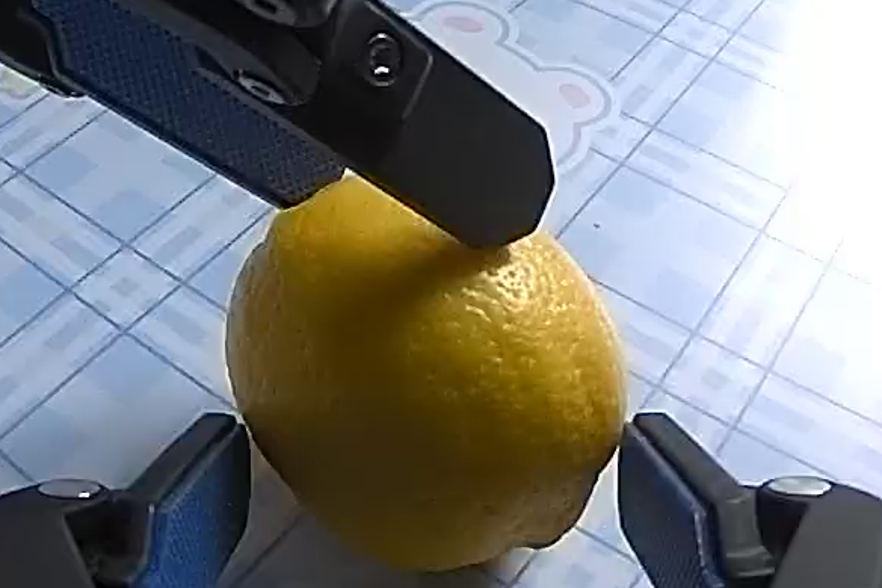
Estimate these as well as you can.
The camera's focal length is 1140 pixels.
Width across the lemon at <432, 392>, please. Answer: 5.1 cm
